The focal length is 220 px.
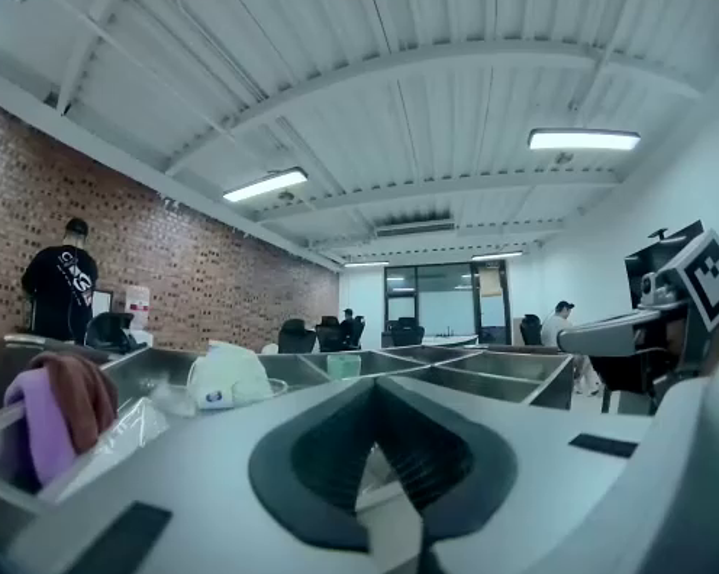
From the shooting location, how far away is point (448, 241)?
5.272 meters

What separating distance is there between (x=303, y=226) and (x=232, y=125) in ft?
10.852

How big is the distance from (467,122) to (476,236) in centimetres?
336.4

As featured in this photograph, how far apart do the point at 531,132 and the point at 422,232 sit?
3.287 m

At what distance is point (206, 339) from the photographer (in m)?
3.645

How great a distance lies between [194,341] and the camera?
3412mm

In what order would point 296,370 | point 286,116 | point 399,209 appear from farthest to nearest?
point 399,209 > point 286,116 > point 296,370

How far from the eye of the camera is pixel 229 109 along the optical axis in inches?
76.41

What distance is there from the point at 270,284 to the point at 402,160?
419.6 centimetres

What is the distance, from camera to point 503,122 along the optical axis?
1967 millimetres

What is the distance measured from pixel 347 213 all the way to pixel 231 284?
9.415 feet

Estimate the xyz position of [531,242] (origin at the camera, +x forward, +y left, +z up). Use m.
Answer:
(4.878, -4.682, 1.153)

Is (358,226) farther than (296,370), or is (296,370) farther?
(358,226)

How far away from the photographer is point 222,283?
13.180 feet

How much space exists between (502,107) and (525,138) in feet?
2.391

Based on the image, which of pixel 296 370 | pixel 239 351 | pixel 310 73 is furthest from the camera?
pixel 310 73

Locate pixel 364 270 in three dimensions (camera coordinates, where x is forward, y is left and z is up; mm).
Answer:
(5979, -136, 456)

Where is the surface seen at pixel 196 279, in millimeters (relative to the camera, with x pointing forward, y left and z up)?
(3473, 2920, 100)

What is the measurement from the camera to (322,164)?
309.8 cm

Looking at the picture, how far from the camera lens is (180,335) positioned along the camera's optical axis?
3.154m

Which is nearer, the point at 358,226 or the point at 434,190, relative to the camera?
the point at 434,190

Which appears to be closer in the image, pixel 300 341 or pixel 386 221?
pixel 300 341

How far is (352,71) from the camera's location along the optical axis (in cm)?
145.6
